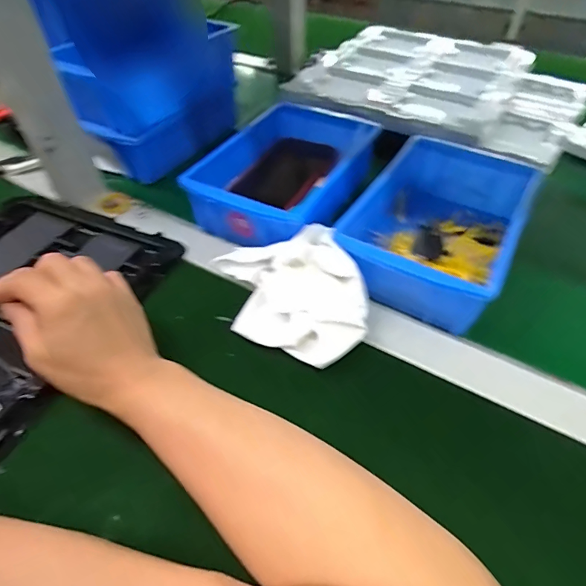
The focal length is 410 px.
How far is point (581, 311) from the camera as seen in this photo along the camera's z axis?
60.5 centimetres

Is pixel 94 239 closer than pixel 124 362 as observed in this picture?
No

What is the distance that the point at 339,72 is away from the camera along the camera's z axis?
24.78 inches

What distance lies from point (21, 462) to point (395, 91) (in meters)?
0.571

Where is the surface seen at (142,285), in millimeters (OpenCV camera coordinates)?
(-136, -7, 374)

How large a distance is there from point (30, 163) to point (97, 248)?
0.212 metres

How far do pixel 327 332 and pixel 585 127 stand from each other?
50.6cm

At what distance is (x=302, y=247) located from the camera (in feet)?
1.201

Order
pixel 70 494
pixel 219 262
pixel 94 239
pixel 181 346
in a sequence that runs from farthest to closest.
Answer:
pixel 94 239 → pixel 219 262 → pixel 181 346 → pixel 70 494

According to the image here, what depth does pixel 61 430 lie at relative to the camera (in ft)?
0.926

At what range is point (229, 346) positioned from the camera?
344 millimetres

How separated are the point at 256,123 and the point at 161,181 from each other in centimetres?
13.5

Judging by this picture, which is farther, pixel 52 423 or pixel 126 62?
pixel 126 62

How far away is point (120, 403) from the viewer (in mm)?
266

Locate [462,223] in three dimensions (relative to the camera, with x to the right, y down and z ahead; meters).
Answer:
(0.174, -0.071, 0.424)

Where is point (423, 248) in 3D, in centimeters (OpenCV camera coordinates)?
(13.2, -4.5, 41.7)

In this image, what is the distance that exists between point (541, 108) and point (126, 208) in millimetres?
584

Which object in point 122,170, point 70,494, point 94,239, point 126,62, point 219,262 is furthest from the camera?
point 122,170

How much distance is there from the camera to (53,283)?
10.69 inches

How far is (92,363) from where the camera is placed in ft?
0.869

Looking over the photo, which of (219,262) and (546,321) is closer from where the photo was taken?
(219,262)

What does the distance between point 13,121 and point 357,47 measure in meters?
0.521

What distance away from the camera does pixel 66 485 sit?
271 mm
